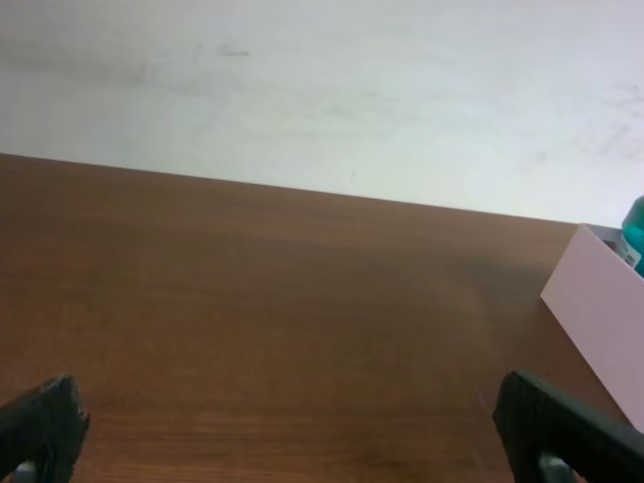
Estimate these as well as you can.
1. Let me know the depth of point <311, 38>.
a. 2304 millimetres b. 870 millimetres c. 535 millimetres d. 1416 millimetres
c
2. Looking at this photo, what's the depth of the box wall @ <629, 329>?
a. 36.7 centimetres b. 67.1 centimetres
a
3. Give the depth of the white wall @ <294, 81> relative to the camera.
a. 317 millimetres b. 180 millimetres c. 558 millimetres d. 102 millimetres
c
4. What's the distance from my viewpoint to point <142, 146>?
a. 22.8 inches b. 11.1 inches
a
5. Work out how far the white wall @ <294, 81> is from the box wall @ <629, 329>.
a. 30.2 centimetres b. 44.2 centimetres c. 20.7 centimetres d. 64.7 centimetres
b
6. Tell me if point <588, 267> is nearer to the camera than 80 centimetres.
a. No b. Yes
b
